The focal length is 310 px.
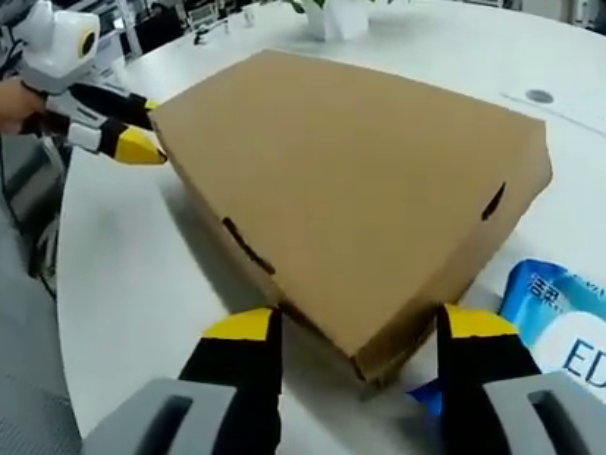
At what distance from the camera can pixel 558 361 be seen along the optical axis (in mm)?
94

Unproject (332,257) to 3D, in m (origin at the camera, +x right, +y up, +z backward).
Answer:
(0.010, -0.010, -0.105)

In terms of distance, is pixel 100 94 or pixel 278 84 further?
pixel 100 94

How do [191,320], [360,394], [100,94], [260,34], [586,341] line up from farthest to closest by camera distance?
[260,34] > [100,94] > [191,320] > [360,394] > [586,341]

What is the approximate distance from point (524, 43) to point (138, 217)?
706 mm

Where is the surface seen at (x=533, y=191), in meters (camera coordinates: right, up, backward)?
(0.119, 0.015, -0.128)

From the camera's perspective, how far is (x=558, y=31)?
430mm

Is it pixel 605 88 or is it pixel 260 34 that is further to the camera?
pixel 260 34

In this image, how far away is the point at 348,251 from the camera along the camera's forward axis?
0.344ft

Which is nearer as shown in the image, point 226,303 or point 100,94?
point 226,303

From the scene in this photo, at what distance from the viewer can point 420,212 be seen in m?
0.107

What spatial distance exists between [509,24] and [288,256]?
31.27 inches

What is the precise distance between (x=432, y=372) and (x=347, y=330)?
9.7 cm

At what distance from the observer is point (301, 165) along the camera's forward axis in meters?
0.143

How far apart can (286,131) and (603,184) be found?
0.276 meters

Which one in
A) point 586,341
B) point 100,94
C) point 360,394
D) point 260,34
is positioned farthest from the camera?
point 260,34

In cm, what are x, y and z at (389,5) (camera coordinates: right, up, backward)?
(25.6, 70.9, -77.5)

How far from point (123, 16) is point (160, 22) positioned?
2.309 ft

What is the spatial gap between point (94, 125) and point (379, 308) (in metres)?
0.269

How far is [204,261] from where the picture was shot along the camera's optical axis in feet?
0.809

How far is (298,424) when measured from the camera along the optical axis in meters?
0.149

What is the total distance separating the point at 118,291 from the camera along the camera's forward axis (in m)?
0.248

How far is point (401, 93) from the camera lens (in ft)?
0.536
